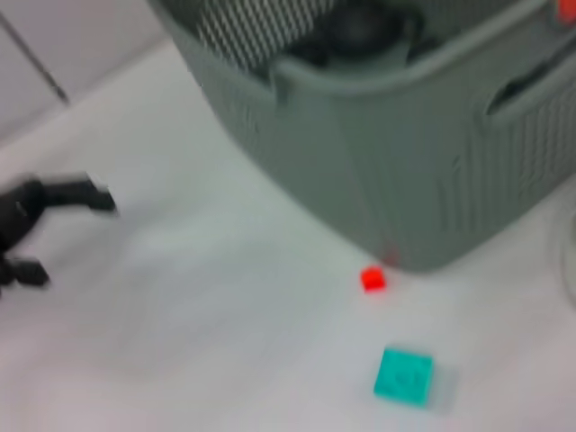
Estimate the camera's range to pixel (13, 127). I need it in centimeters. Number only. 77.1
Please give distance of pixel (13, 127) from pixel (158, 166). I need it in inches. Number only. 11.3
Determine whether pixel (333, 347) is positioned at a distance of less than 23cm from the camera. no
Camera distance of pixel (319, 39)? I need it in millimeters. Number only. 635
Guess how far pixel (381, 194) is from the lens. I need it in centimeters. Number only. 33.6
